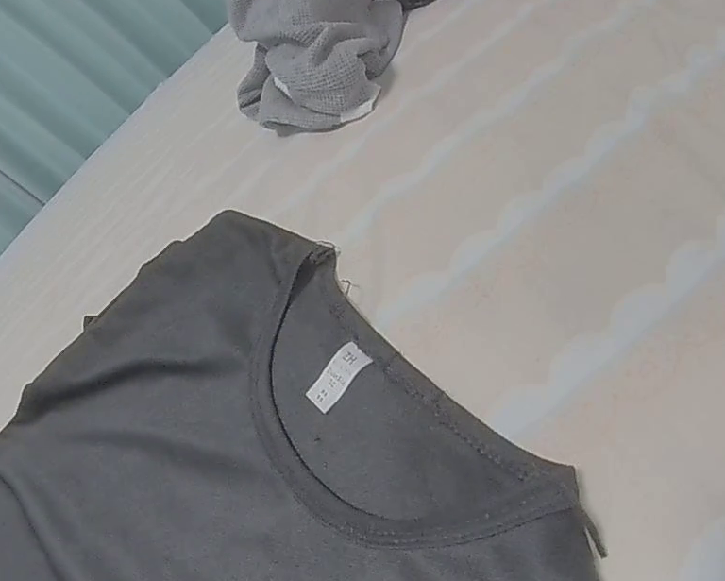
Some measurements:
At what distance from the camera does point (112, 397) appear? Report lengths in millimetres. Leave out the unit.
304
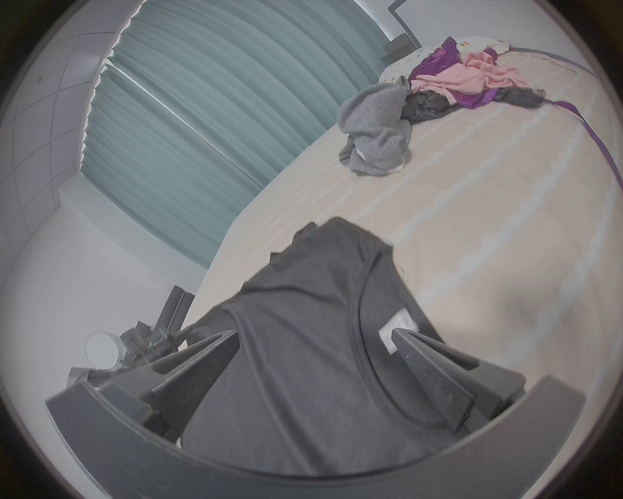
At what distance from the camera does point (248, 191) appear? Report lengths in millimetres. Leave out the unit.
1572
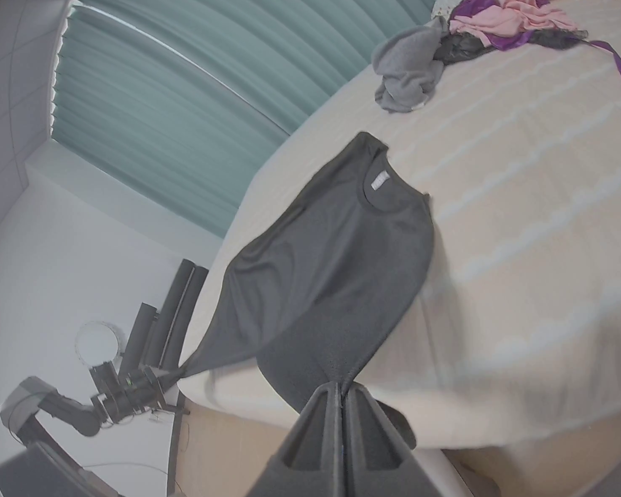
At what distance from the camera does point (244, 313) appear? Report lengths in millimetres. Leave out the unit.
453
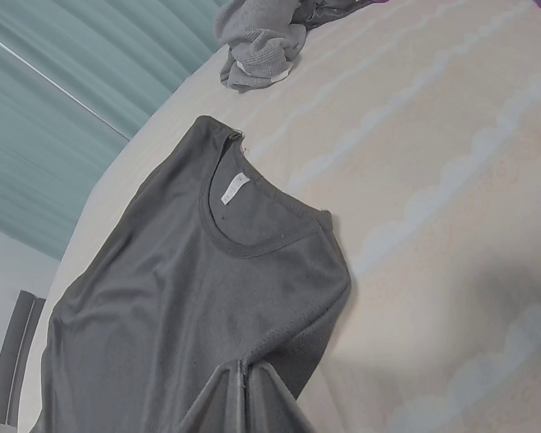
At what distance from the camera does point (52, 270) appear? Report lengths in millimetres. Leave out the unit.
1712
